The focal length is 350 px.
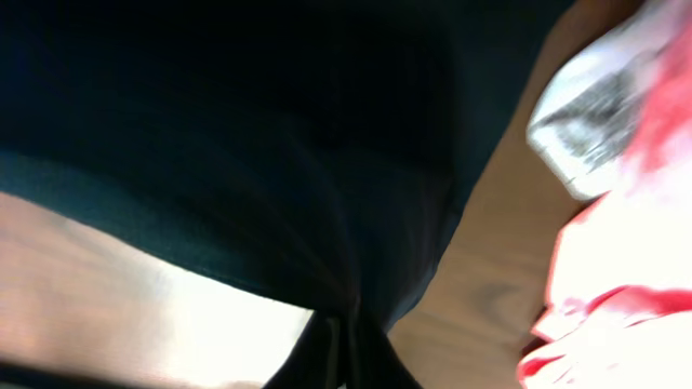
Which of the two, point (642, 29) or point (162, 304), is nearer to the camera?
point (642, 29)

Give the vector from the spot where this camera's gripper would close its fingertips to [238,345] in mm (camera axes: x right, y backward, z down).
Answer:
(-89, -203, 95)

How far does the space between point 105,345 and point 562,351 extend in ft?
1.268

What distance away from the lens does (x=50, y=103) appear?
7.60 inches

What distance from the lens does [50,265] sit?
268 mm

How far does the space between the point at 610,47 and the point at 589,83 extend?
0.070 ft

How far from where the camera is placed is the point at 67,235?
10.16 inches

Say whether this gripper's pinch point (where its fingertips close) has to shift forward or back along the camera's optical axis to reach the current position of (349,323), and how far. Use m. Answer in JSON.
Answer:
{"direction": "back", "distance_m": 0.017}

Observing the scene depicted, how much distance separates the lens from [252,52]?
20.3cm

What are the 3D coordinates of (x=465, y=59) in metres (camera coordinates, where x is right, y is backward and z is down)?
(0.073, -0.208, -0.079)

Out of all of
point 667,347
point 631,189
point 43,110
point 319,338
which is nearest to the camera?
point 319,338

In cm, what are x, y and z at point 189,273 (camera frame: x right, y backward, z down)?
(-11.9, -27.1, 6.3)

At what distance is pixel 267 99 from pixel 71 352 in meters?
0.287

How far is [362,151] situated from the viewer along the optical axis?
0.220 m

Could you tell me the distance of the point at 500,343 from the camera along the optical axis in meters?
0.297

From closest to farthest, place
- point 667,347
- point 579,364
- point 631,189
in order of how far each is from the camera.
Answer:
point 631,189, point 667,347, point 579,364

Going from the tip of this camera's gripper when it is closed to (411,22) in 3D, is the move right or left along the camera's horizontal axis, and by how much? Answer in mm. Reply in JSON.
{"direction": "right", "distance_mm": 39}

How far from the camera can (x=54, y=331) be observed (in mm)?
293

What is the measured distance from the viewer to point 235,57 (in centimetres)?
20.2

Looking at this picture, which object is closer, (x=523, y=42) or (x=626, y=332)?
(x=523, y=42)

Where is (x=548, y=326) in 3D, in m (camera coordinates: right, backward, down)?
(0.167, -0.283, 0.109)

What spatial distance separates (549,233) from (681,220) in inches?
2.91

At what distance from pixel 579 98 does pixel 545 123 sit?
24 millimetres

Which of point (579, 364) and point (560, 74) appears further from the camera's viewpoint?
point (579, 364)

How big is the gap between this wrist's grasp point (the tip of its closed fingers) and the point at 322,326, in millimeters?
21

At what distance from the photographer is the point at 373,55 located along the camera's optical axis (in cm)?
20.8

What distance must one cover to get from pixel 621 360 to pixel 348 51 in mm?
319
